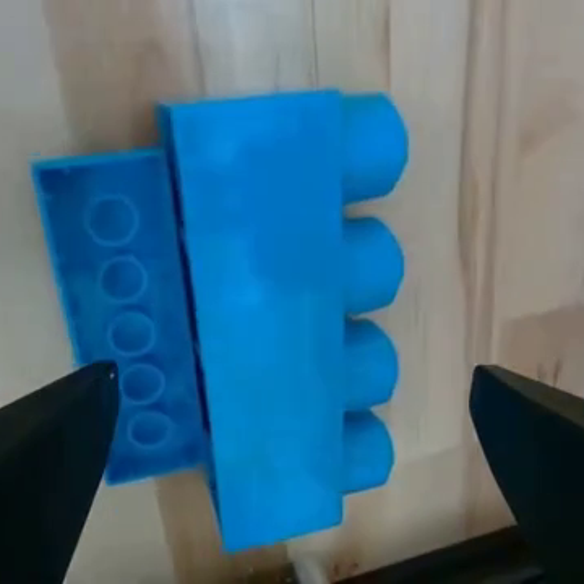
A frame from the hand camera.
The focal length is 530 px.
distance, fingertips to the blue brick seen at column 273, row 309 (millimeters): 25
